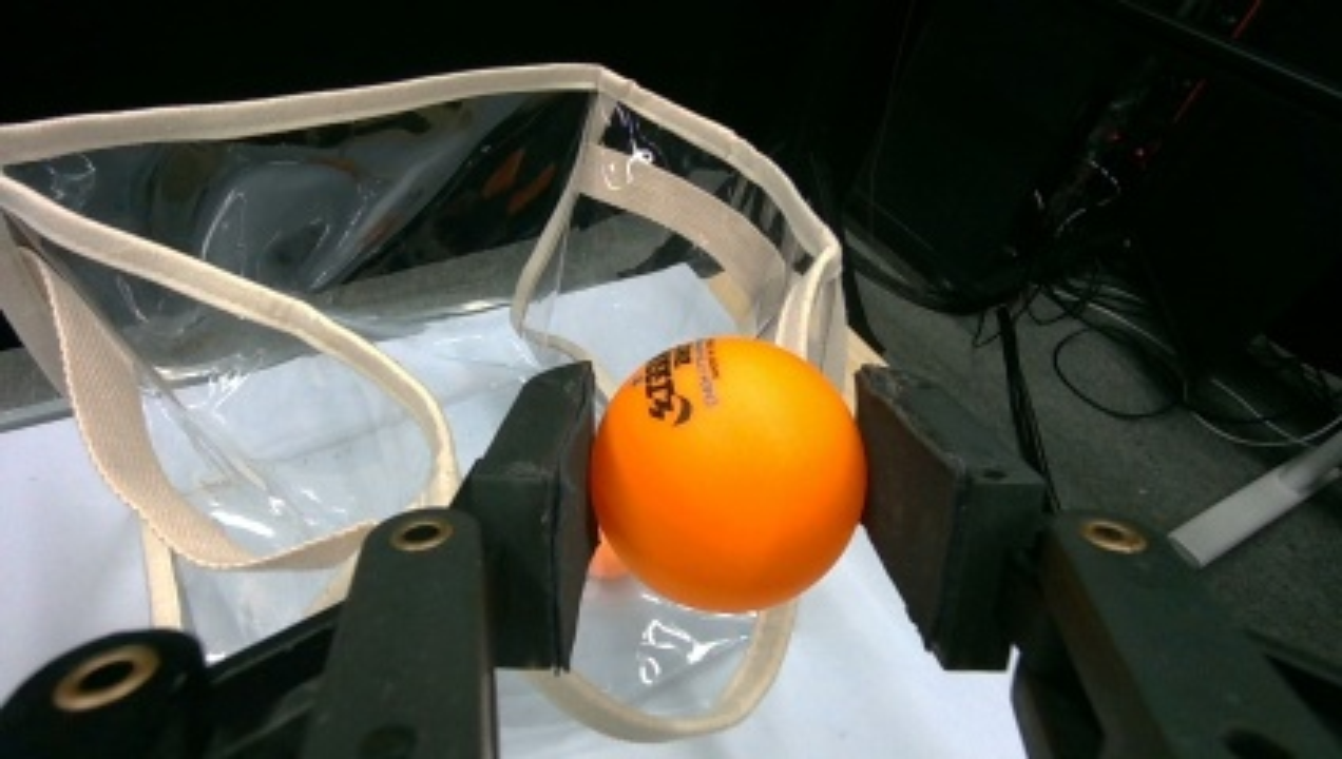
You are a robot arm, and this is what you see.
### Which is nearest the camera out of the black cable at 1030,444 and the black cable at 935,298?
the black cable at 1030,444

